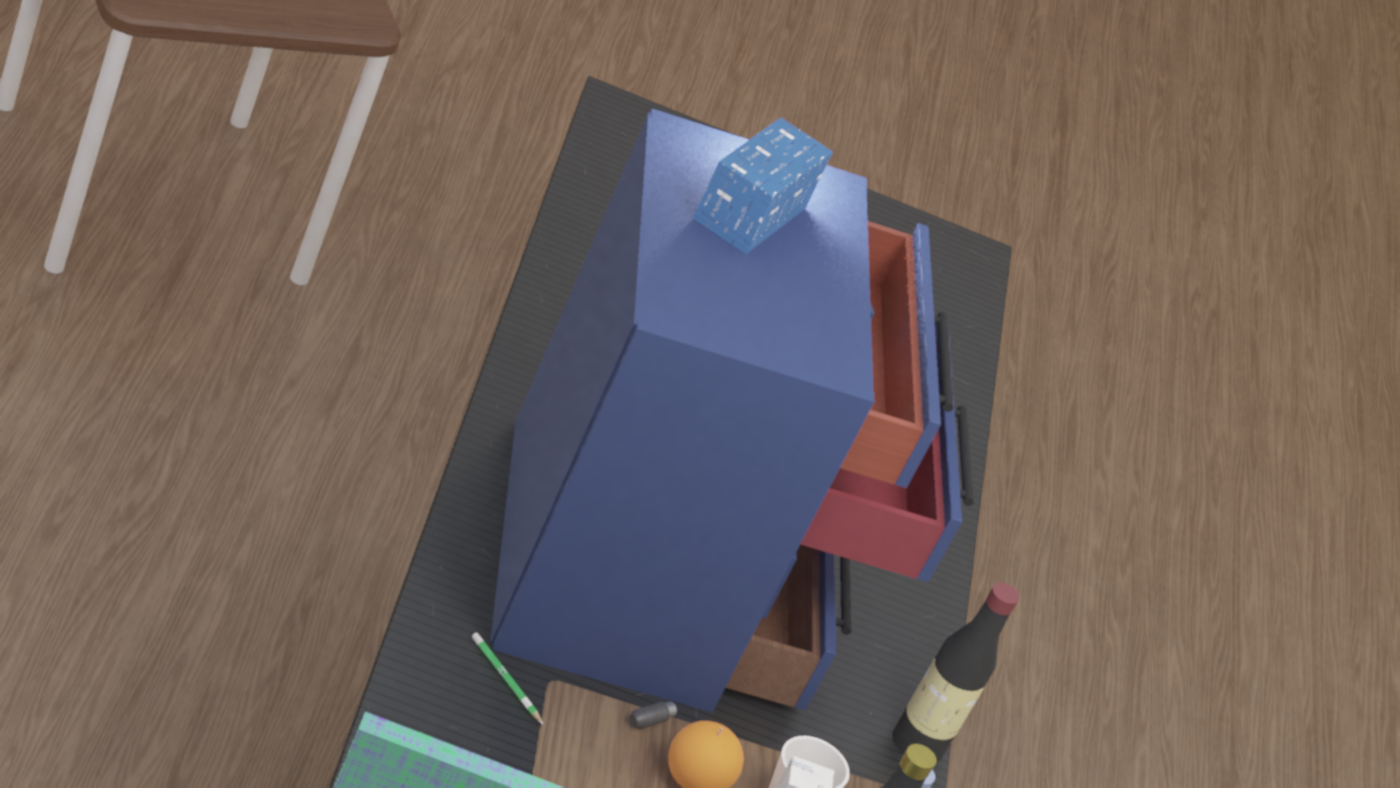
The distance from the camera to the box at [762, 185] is 2.97 m.
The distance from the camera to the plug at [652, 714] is 3.09 m.
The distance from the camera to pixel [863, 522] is 3.03 m.
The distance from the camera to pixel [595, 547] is 3.02 m.
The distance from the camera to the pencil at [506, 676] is 3.08 m.
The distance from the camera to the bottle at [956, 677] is 3.14 m.
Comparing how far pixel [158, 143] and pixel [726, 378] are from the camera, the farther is pixel [158, 143].
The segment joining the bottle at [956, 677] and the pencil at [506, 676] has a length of 0.47 m.
